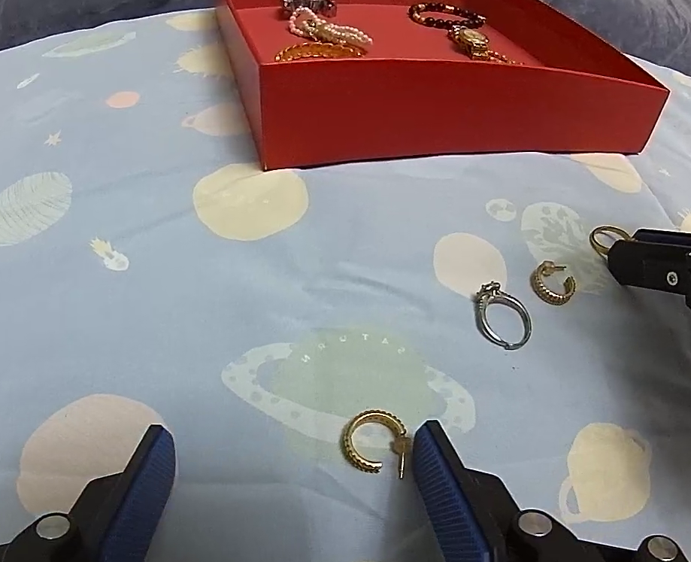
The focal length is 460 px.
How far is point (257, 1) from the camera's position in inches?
13.08

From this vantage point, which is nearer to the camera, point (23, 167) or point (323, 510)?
point (323, 510)

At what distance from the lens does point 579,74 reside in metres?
0.192

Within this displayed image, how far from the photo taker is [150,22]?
315 mm

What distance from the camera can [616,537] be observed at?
10.7 centimetres

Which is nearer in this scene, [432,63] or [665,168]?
[432,63]

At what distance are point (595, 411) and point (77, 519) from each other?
0.150 m

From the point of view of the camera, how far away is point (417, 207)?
0.187 m

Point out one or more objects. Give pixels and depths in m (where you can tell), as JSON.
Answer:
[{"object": "gold signet ring", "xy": [604, 239]}, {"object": "silver ring", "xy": [503, 314]}, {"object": "red tray", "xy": [445, 113], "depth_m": 0.193}, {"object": "space-print bedsheet", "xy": [69, 279], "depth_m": 0.147}, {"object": "gold hoop earring", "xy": [371, 441]}]

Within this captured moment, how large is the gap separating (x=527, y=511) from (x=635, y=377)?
0.322 ft

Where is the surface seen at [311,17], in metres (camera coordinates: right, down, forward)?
(-0.019, -0.186, 0.290)

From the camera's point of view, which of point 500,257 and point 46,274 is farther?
point 500,257

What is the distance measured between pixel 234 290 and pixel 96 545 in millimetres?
98

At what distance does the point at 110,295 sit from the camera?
14.5cm

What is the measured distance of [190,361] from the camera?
5.21 inches

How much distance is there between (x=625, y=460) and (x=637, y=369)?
3.8cm

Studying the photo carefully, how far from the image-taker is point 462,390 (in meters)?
0.136

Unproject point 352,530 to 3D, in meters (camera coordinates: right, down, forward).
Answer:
(0.003, 0.063, 0.106)
